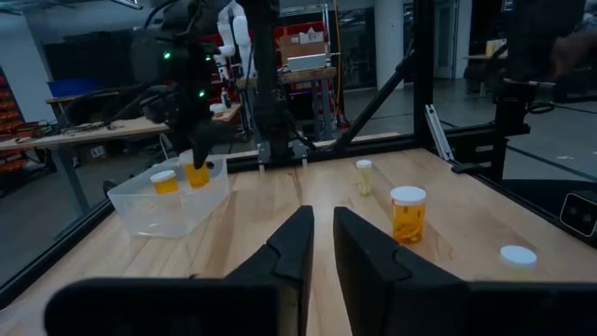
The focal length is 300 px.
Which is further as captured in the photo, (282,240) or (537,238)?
(537,238)

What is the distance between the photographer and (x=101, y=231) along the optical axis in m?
0.55

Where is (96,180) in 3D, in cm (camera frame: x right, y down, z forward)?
(-249.9, 12.0, 366.4)

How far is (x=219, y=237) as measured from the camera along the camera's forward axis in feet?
1.57

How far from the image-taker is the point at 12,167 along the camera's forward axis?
415.8 cm

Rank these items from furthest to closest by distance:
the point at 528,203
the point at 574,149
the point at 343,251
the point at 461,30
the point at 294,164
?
the point at 461,30 → the point at 574,149 → the point at 294,164 → the point at 528,203 → the point at 343,251

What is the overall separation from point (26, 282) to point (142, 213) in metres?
0.17

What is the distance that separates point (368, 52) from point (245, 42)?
3.27 metres

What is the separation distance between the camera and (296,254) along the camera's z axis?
7.0 cm

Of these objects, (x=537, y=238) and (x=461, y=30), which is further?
(x=461, y=30)

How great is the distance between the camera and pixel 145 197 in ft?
1.55

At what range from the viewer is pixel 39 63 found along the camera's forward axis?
427.6 centimetres

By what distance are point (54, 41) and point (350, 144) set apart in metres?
5.40

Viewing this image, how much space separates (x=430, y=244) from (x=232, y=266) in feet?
0.87

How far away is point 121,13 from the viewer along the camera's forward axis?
170.82 inches

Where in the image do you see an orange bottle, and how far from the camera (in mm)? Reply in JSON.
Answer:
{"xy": [197, 175], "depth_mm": 569}

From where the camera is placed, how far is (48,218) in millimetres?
3055

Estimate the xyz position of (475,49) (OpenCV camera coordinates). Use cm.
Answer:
(300.2, -209.3, 513.9)
